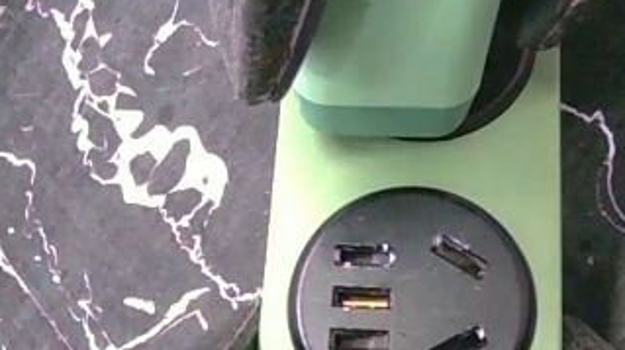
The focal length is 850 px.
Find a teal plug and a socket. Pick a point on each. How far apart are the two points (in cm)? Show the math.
Teal plug: pixel (398, 49), depth: about 10.4 cm
Socket: pixel (410, 337), depth: about 12.1 cm
Offset in the image plane: about 3.7 cm
Depth offset = 12.1 - 10.4 = 1.7 cm
Total distance = sqrt(offset in the image plane^2 + depth offset^2) = sqrt(3.7^2 + 1.7^2) = 4.1 cm
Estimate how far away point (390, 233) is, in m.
0.12
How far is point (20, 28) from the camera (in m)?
0.27
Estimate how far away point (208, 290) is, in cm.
19.9
